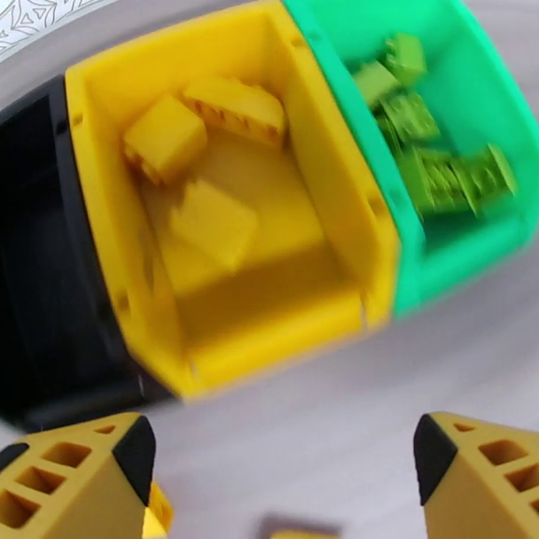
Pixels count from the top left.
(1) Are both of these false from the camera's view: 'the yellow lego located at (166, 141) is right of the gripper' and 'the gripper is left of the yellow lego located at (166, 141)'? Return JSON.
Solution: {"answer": "yes"}
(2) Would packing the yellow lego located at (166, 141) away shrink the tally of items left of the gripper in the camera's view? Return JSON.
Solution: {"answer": "yes"}
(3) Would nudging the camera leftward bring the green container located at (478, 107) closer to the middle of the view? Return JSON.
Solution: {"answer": "no"}
